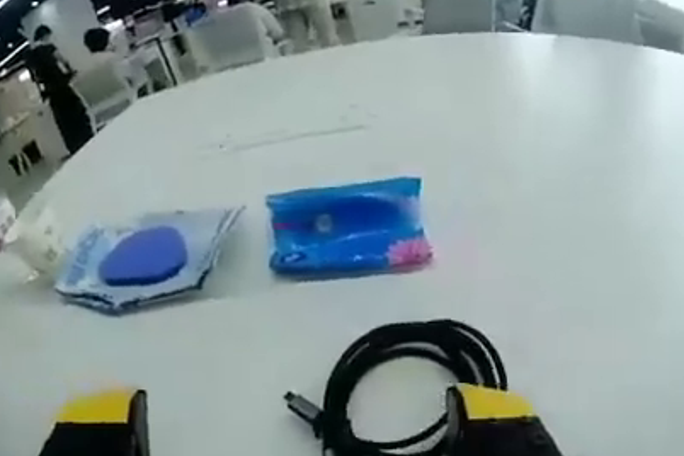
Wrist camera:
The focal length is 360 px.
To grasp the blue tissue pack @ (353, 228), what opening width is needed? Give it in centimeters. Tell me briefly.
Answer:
The breadth of the blue tissue pack @ (353, 228) is about 7 cm.
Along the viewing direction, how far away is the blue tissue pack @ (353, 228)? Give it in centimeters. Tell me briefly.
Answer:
The blue tissue pack @ (353, 228) lies at roughly 29 cm from the camera.
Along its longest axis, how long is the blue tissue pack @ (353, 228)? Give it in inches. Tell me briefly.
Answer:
The overall length of the blue tissue pack @ (353, 228) works out to 5 in.
